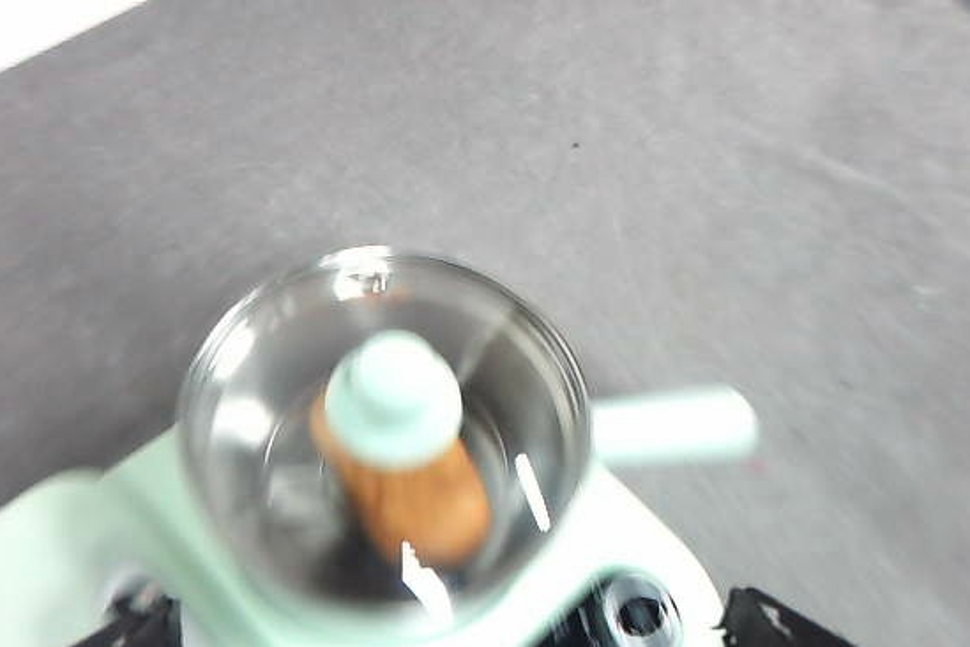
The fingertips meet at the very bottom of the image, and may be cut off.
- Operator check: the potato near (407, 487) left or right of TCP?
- Left.
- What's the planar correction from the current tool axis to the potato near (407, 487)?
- Left: 2.0 centimeters; down: 5.8 centimeters.
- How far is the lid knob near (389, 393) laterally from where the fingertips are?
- Left: 2.4 centimeters.
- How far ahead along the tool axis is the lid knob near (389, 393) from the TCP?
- 15.2 centimeters.
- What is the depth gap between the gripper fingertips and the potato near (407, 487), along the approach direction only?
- 17.2 centimeters.
